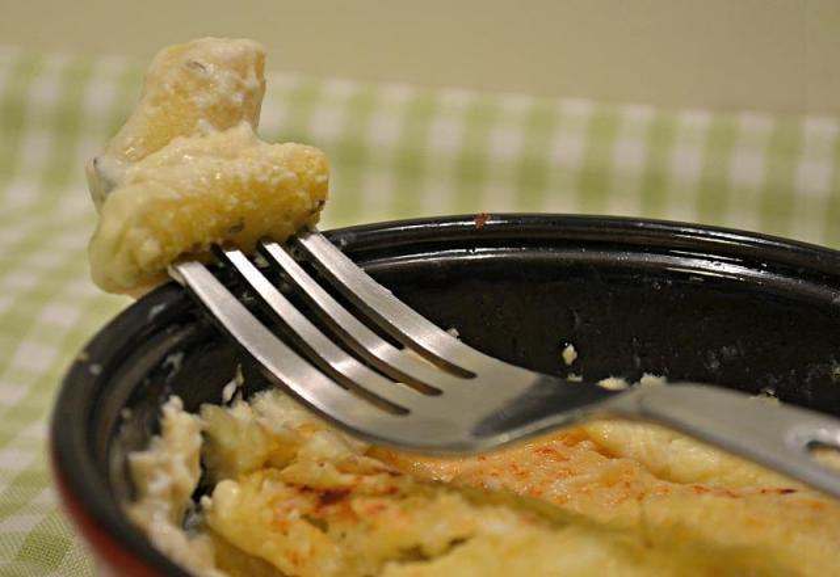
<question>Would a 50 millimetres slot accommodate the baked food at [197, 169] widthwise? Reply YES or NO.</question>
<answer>YES</answer>
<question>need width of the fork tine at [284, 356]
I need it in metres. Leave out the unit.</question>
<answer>0.004</answer>
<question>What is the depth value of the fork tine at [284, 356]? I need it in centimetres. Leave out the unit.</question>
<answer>25.8</answer>
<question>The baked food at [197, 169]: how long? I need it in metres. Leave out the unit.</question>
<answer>0.045</answer>
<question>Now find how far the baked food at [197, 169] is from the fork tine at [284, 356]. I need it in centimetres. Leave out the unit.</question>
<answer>3.3</answer>
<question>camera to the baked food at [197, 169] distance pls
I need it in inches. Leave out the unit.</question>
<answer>10.5</answer>
